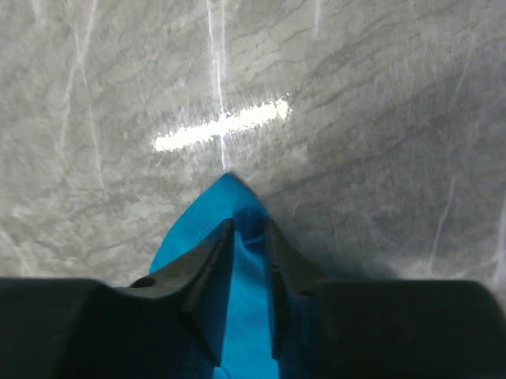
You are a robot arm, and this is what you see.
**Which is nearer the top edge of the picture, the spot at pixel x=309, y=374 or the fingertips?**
the fingertips

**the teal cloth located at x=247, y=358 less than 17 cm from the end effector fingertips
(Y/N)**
Y

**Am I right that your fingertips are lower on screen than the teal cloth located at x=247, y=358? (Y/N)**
N

